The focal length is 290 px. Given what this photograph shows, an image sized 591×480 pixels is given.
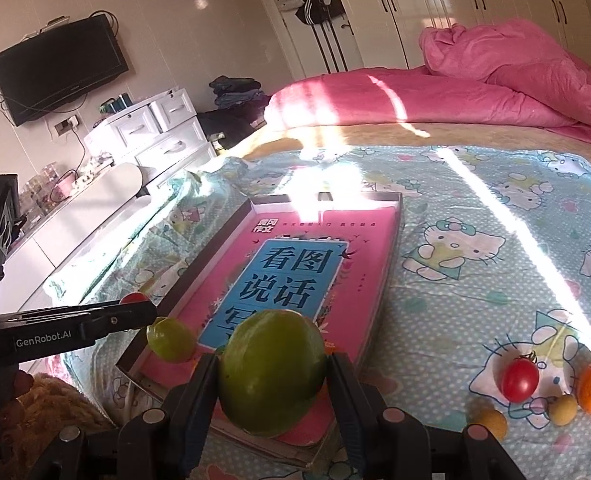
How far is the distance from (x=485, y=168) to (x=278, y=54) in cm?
322.9

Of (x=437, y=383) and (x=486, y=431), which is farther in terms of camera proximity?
(x=437, y=383)

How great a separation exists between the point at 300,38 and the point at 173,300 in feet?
11.340

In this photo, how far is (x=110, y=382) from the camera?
25.7cm

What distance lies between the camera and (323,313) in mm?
257

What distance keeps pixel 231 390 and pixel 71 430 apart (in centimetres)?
5.9

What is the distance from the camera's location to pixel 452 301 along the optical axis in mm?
231

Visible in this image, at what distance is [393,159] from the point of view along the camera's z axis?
0.499 metres

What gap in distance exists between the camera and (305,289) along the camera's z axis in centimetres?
28.7

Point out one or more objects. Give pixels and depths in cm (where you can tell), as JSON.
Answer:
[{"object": "large green fruit", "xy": [271, 372], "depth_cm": 9.3}, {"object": "cherry tomato", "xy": [520, 380]}, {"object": "cartoon-cat bedsheet", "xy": [469, 246], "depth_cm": 28.1}, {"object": "pink duvet", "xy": [517, 79]}]

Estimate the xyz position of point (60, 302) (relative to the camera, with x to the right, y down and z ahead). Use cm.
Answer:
(-46.9, 10.7, 44.0)

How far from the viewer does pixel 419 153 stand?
49.5 cm

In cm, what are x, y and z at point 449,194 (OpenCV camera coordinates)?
(21.5, -6.9, 36.8)

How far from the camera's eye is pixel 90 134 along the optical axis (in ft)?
3.837

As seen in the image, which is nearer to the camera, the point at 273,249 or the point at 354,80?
the point at 273,249

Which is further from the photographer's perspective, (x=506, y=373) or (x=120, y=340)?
(x=120, y=340)

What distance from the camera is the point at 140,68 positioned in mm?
1493

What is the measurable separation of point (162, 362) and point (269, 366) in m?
0.224
